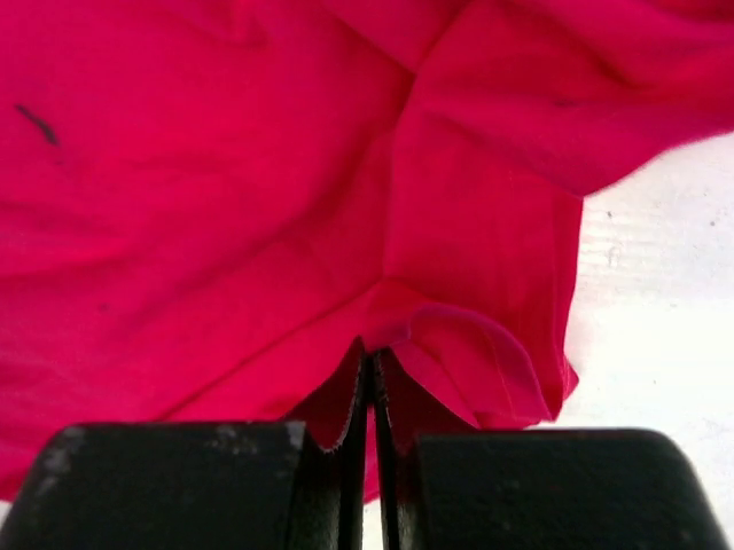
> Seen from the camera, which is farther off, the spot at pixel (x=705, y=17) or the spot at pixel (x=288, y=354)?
the spot at pixel (x=288, y=354)
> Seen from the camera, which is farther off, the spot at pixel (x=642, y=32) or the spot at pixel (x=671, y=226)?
the spot at pixel (x=671, y=226)
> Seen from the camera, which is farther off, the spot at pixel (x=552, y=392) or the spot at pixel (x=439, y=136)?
the spot at pixel (x=552, y=392)
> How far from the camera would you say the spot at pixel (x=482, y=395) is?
approximately 0.179 m
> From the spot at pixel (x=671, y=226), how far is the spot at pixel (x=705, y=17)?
approximately 0.065 m
